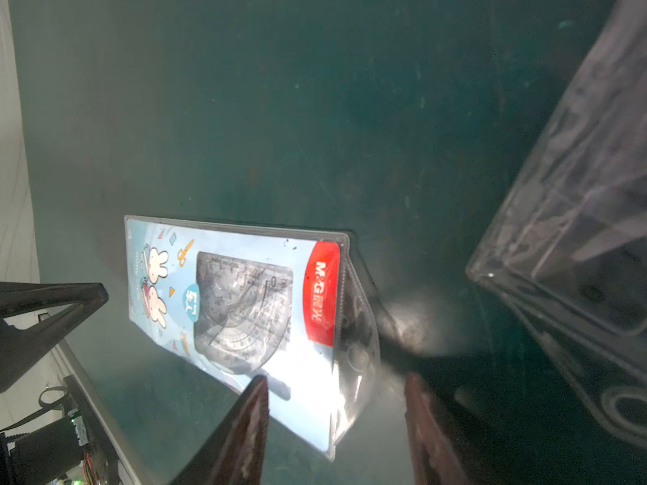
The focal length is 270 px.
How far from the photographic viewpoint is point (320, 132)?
4.36 inches

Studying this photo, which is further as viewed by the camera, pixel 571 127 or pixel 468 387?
pixel 468 387

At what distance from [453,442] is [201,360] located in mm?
159

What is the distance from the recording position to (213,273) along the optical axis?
16.1cm

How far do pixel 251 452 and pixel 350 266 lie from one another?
63 millimetres

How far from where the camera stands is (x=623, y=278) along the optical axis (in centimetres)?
6.2

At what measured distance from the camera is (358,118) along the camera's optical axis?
0.328ft

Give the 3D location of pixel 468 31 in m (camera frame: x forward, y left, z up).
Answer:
(0.076, -0.042, 0.057)

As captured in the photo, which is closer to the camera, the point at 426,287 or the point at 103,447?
the point at 426,287

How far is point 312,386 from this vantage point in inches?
4.84

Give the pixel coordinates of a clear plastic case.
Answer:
[608, 218]

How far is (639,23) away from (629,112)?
0.018 metres

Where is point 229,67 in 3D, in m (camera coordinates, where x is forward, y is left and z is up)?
(0.141, 0.048, 0.085)

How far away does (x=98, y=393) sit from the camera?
36.7cm

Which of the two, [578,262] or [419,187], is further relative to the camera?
[419,187]

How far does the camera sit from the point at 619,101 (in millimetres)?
59

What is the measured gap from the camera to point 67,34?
11.53 inches

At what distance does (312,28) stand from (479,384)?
0.442ft
